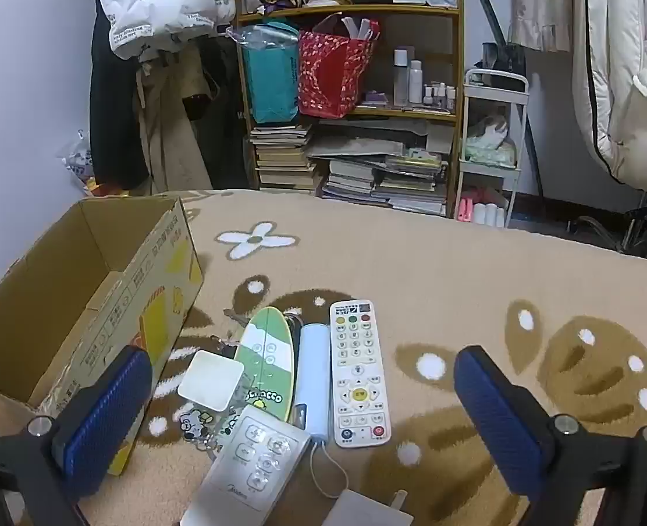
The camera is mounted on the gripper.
distance from the point at <361, 157> to the remotes located at <358, 373> (mm): 924
the flowered blanket located at <565, 300> depth value (mm): 335
the remotes located at <358, 373> depth (from camera) (mm): 274
